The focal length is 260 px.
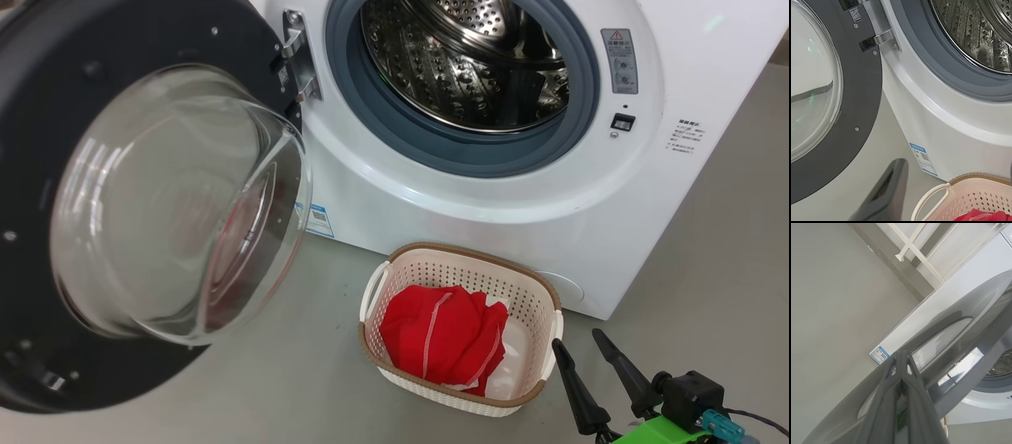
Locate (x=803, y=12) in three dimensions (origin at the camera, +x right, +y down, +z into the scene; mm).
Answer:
(-150, -153, 448)

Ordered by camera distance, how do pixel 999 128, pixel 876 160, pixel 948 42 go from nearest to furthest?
1. pixel 999 128
2. pixel 948 42
3. pixel 876 160

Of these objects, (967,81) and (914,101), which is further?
(914,101)

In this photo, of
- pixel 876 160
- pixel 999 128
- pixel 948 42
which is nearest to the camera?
pixel 999 128

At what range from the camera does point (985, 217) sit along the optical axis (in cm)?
40.1

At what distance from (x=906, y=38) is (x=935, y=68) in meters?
0.077

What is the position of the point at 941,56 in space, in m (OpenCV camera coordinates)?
(0.075, -0.101, 0.486)

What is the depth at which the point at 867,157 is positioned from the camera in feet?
3.127

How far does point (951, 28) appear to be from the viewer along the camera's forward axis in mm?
539

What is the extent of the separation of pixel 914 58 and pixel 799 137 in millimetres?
260

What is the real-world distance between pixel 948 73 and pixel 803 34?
0.810 feet

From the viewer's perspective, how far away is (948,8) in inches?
21.72

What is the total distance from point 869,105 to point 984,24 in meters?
0.343

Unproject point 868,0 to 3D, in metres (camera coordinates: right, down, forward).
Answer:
(-0.055, -0.193, 0.483)

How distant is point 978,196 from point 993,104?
0.703 ft

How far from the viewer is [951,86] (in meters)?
0.477

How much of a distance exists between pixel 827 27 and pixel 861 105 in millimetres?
153

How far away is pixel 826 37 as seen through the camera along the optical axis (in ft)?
1.541

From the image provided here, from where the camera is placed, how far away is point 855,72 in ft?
1.674

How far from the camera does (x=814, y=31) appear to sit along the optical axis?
46.1cm

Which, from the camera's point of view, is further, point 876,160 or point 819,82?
point 876,160

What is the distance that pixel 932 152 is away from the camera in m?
0.639

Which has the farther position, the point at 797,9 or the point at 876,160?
the point at 876,160
